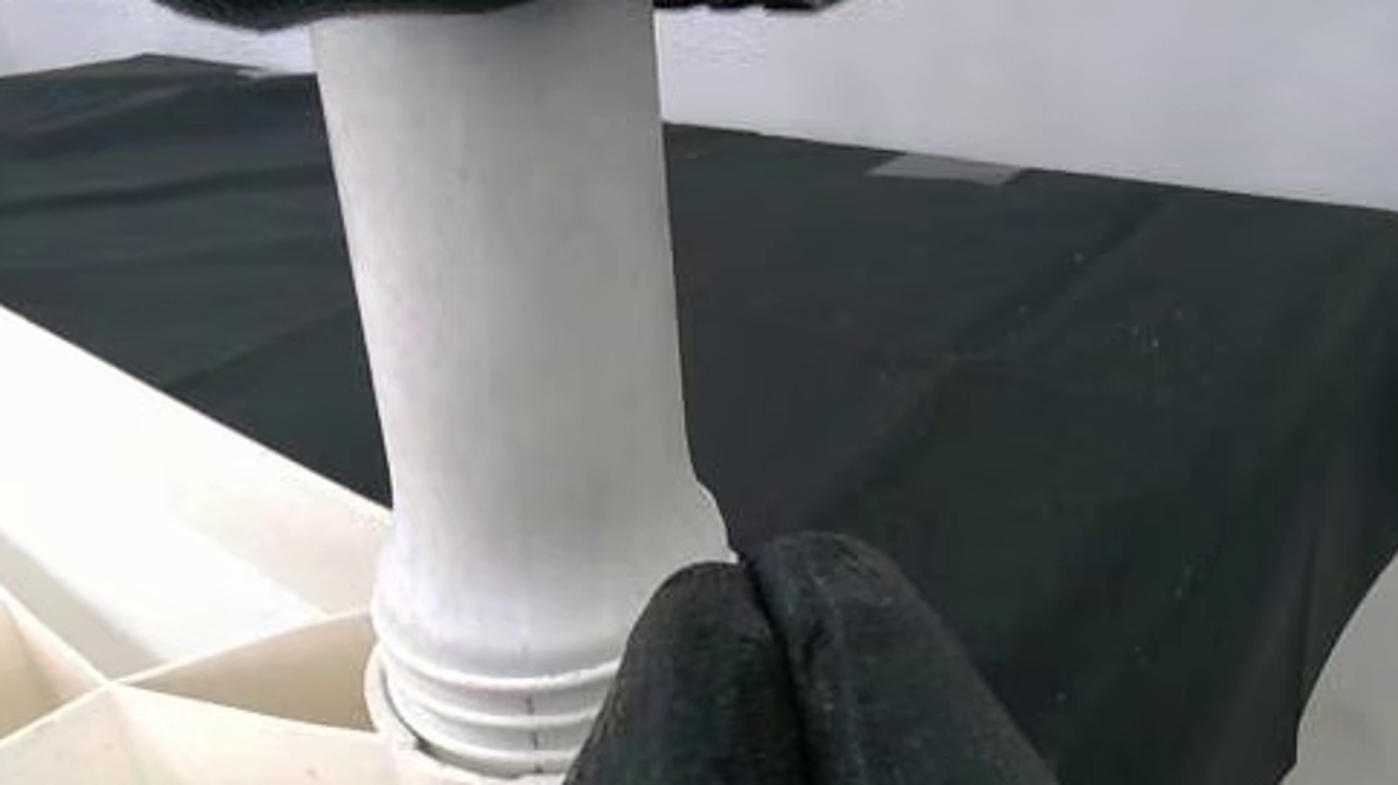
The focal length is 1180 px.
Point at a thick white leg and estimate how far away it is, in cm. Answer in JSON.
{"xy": [495, 137], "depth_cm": 14.2}
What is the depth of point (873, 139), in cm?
61.3
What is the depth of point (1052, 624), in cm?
26.7
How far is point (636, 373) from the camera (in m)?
0.168
